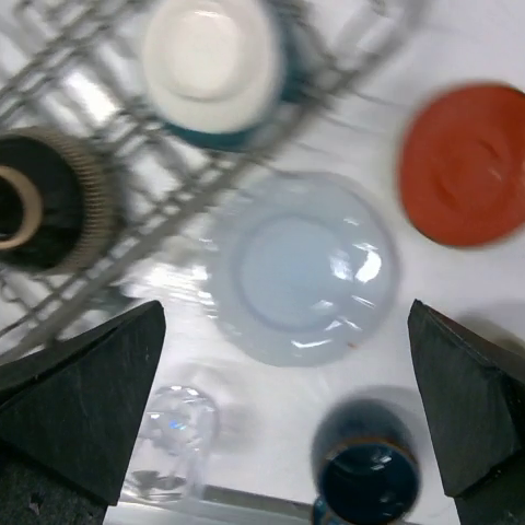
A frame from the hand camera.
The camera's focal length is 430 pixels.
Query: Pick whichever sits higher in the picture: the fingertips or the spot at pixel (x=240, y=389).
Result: the fingertips
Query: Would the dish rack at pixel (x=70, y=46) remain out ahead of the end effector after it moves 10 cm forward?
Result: yes
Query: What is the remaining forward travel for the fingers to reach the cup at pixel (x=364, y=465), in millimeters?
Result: 7 mm
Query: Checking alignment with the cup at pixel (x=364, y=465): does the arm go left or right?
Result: right
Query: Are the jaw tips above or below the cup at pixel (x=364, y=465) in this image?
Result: above
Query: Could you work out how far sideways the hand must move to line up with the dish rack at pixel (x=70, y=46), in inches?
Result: 6.7 in left
